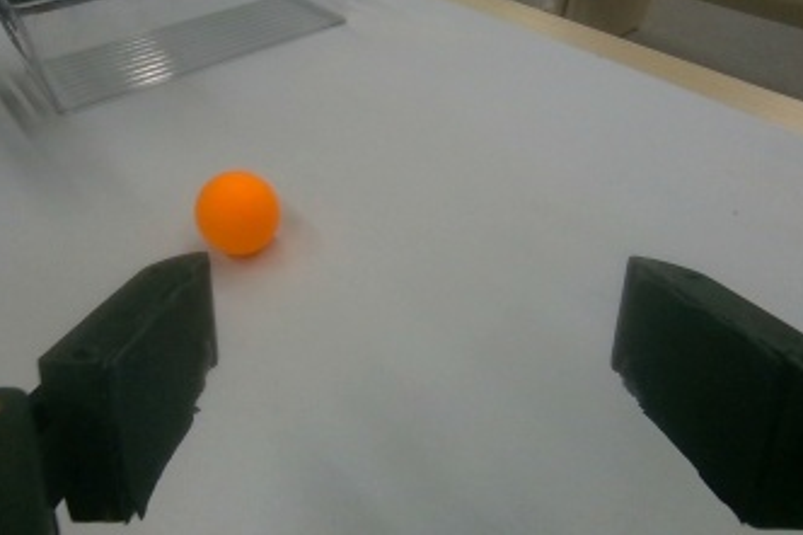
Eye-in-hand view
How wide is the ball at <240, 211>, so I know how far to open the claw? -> around 0.039 m
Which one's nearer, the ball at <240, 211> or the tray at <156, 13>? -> the ball
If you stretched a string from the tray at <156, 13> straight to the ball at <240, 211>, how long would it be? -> around 0.210 m
